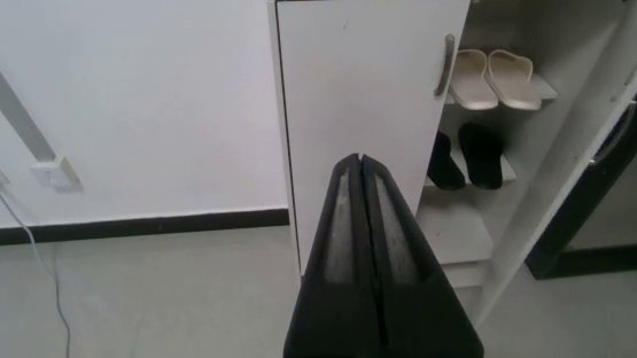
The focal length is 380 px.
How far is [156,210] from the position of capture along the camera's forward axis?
3.670 feet

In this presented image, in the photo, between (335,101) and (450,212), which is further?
(450,212)

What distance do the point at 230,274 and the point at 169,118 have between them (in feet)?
1.536

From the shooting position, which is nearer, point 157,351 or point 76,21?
point 76,21

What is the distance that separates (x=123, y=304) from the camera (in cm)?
103.1

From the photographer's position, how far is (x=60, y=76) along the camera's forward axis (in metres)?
0.814

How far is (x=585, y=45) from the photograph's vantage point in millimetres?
619

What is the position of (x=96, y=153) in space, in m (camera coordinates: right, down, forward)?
(-0.556, -0.065, 0.958)

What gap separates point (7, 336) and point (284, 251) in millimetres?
740

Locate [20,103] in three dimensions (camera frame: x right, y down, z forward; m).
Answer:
(-0.660, -0.166, 0.847)

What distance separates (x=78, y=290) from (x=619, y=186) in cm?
138.8

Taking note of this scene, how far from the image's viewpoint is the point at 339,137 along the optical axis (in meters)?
0.614

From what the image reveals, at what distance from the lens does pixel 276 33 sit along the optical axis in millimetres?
473

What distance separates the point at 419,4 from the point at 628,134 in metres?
0.562

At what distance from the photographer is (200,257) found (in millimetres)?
1125

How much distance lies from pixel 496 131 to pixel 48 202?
1218mm

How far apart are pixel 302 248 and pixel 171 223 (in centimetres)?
53.3

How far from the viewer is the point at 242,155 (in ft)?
3.294

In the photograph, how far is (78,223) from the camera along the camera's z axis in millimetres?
1123

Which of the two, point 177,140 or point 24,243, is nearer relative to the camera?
point 177,140

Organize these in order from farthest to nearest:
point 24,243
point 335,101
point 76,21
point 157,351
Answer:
point 24,243 → point 157,351 → point 76,21 → point 335,101

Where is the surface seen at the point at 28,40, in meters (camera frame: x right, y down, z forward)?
(-0.575, -0.274, 0.760)

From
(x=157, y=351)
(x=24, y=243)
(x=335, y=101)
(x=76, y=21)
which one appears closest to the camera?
(x=335, y=101)
